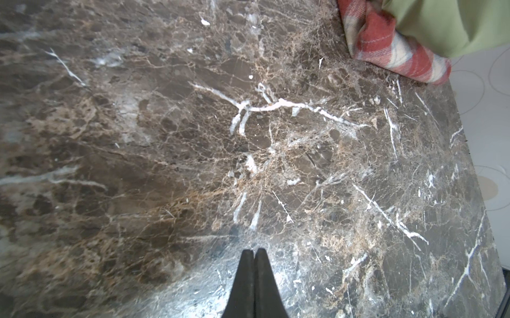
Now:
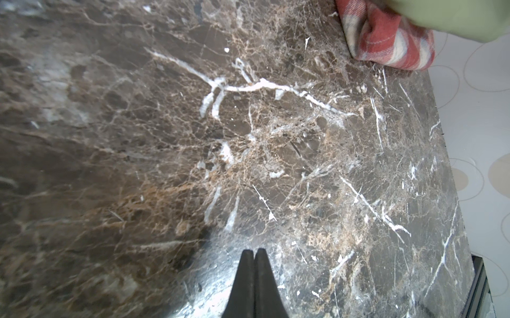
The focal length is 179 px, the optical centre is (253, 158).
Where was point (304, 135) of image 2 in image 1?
[318, 146]
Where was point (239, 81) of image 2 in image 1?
[261, 102]
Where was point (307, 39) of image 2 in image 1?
[320, 59]
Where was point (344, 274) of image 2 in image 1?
[356, 275]
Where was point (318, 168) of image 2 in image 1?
[331, 176]
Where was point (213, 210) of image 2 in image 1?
[240, 211]
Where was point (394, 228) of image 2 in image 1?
[409, 235]
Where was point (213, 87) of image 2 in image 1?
[240, 109]
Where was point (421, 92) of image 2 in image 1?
[440, 99]
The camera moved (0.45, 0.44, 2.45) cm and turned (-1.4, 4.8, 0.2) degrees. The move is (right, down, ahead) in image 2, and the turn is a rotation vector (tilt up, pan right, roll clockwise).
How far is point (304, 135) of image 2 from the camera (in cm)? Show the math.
In image 1: (318, 146)
Lens distortion: small
With the camera's turn undone = (318, 146) rotated by (1.4, -4.8, -0.2) degrees = (302, 142)
Parallax in y = 142 - 135 = 7 px, too small to triangulate
Estimated depth ≈ 17.3 cm
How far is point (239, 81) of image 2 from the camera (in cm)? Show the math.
In image 1: (261, 102)
Lens distortion: small
With the camera's turn undone = (261, 102) rotated by (1.4, -4.8, -0.2) degrees = (246, 97)
Parallax in y = 97 - 81 = 16 px
Pixels from centre = 97 - 158 = -61 px
Depth = (focal length · move down - pixels from centre · move ahead) / parallax = (179 · 0.44 - (-61) · 2.45) / 16 = (78.76 - (-149.45)) / 16 = 228.21 / 16 = 14.3 cm
